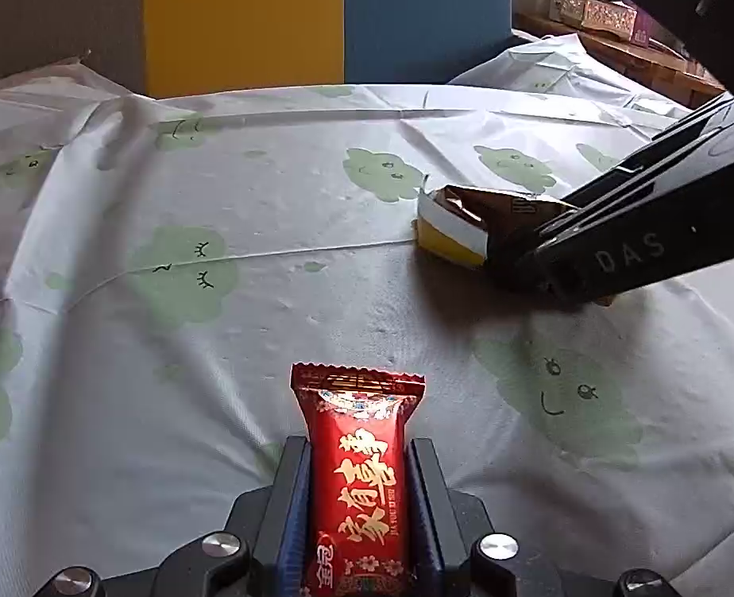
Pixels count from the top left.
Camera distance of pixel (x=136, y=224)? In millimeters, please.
211 mm
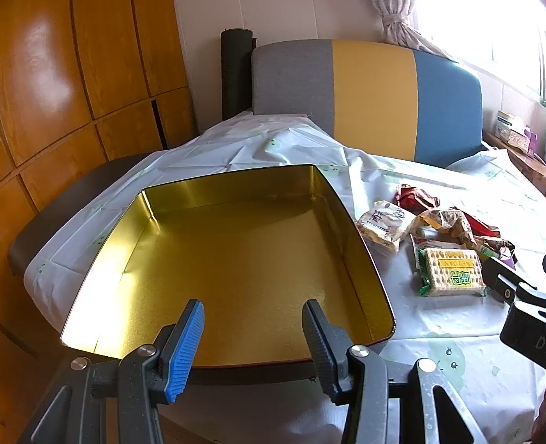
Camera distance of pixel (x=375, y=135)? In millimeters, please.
932 mm
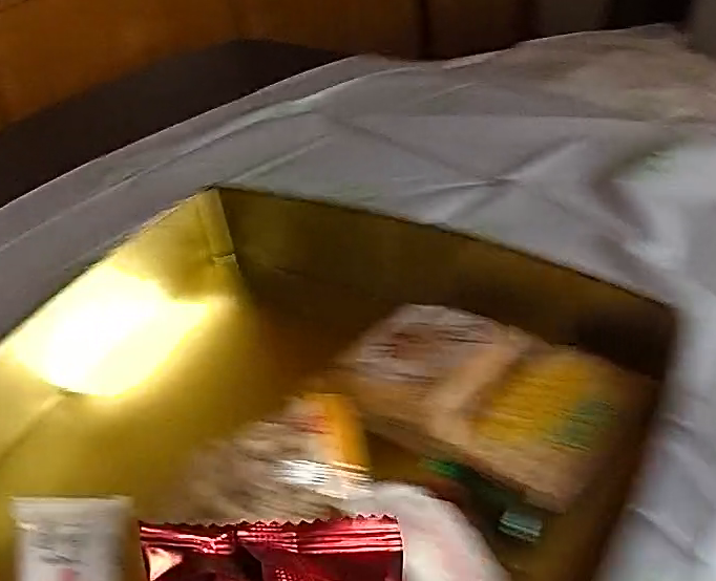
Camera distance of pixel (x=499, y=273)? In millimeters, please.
301 mm
